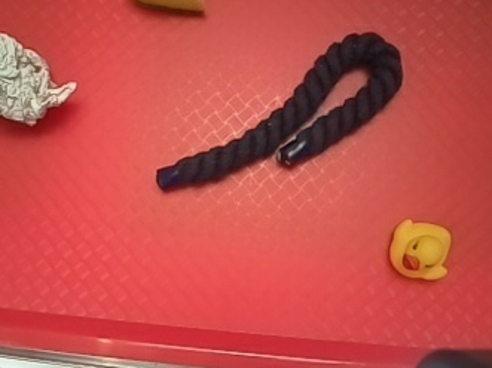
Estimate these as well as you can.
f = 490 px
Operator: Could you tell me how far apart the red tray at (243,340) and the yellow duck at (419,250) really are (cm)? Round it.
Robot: roughly 11 centimeters
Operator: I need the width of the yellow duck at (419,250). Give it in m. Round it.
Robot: I'd put it at 0.03 meters.
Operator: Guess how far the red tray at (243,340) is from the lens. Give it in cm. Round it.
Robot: Its depth is about 28 centimeters.
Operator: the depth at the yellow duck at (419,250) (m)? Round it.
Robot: It's about 0.27 meters away.
